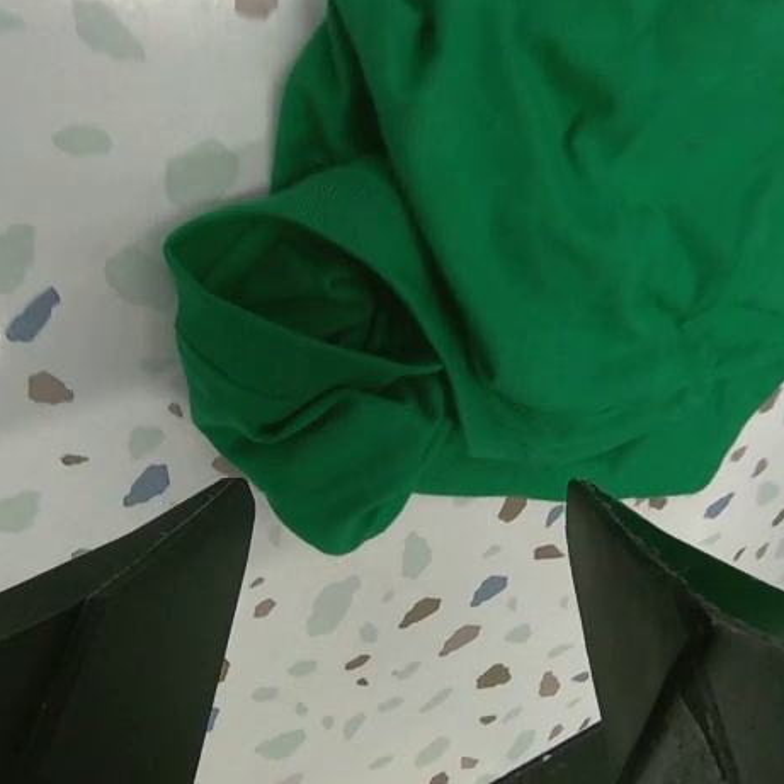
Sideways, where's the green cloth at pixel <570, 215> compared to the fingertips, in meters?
That's 0.045 m to the right.
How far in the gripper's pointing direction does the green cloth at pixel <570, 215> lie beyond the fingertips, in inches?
That'd be 3.1 in.
